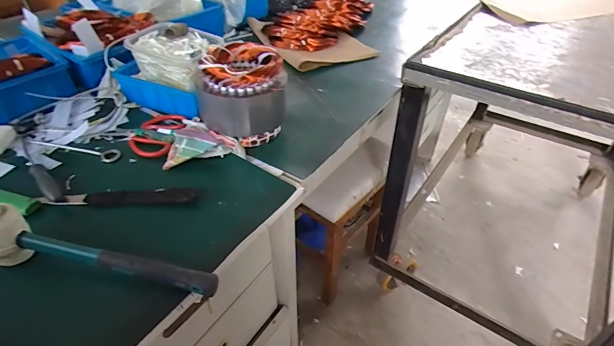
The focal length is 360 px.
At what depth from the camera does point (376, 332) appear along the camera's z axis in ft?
3.625

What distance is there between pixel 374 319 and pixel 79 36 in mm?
1070

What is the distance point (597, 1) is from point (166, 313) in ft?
4.406

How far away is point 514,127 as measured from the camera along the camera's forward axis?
5.427ft

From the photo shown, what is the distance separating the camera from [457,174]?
1.632 m

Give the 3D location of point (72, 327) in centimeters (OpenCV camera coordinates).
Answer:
(-29.5, 19.4, 45.5)

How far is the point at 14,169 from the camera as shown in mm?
541

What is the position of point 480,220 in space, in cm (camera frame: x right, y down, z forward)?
(70.9, 19.6, 148.0)

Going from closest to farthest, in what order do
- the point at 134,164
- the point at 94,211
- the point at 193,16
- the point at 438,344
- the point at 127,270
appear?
the point at 127,270, the point at 94,211, the point at 134,164, the point at 193,16, the point at 438,344

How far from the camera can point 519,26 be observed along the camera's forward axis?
34.28 inches

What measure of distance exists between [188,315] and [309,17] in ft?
2.644

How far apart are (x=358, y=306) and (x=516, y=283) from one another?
21.82 inches

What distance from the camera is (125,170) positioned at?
573 mm

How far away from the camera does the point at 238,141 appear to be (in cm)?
59.6

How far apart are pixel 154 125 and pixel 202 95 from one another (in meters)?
0.111

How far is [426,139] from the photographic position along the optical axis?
157.9cm

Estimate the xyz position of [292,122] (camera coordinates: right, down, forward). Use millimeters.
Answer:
(-27, -94, 672)

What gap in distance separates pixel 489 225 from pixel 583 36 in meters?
0.830

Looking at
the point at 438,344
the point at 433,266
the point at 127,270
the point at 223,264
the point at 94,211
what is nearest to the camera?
the point at 127,270

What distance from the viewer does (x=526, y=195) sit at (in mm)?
1532

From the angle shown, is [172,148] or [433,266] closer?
[172,148]

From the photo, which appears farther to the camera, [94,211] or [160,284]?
[94,211]

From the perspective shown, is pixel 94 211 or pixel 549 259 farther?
pixel 549 259
